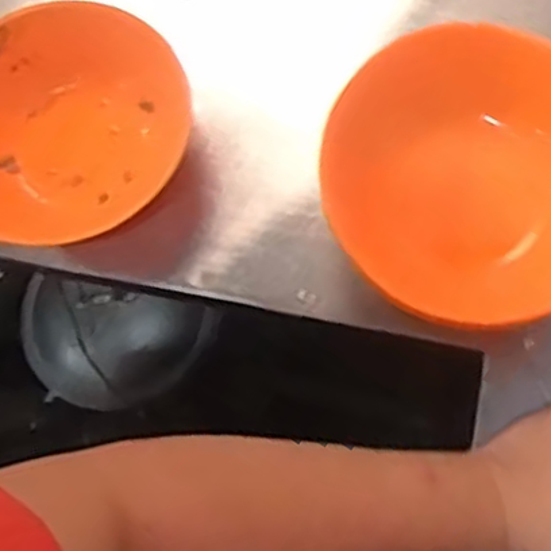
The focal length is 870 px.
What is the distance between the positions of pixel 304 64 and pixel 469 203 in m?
0.167

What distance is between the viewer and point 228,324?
3.919ft

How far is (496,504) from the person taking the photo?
1.449 feet

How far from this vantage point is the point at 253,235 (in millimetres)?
549

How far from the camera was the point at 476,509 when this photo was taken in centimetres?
43.7

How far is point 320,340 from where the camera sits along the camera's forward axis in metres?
1.230

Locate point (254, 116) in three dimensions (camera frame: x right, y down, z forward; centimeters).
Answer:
(-1.4, -10.5, 57.1)

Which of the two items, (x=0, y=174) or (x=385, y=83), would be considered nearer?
(x=385, y=83)

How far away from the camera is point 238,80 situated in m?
0.581

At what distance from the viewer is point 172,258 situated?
0.557m

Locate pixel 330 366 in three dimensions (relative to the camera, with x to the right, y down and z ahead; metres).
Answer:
(0.078, 0.126, 1.239)

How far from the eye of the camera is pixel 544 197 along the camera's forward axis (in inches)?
19.31

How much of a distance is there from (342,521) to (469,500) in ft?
0.237

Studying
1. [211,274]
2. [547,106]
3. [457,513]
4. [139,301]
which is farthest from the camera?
[139,301]

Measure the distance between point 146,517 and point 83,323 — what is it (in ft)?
1.965

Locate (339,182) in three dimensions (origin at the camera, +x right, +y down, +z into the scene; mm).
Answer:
(36, -52, 487)

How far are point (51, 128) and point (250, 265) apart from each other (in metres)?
0.159

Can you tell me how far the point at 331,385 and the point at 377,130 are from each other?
79.2 centimetres

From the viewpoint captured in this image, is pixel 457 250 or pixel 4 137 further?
pixel 4 137

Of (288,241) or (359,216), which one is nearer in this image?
(359,216)

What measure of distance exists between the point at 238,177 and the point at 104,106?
0.327 feet

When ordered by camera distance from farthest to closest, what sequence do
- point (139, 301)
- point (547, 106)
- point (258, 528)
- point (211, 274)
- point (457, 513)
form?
point (139, 301) → point (211, 274) → point (547, 106) → point (457, 513) → point (258, 528)

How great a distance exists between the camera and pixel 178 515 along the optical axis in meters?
0.375
